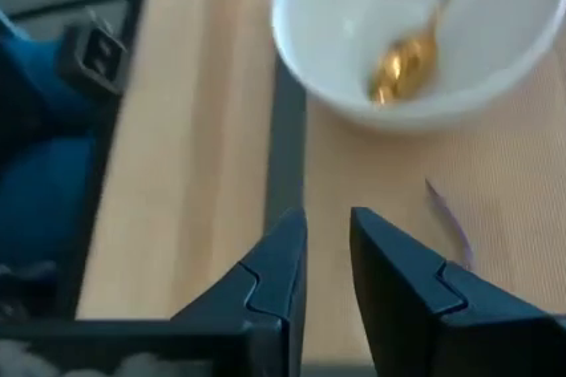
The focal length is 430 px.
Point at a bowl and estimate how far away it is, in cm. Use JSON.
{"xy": [417, 13], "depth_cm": 29.0}
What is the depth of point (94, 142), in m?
0.344
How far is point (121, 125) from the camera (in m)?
0.347
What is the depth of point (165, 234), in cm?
29.6
